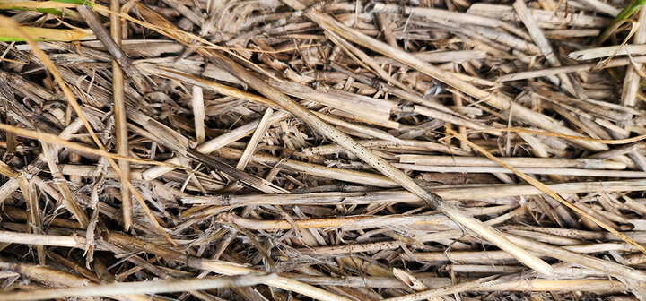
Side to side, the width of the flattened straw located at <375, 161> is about 0.5 cm.
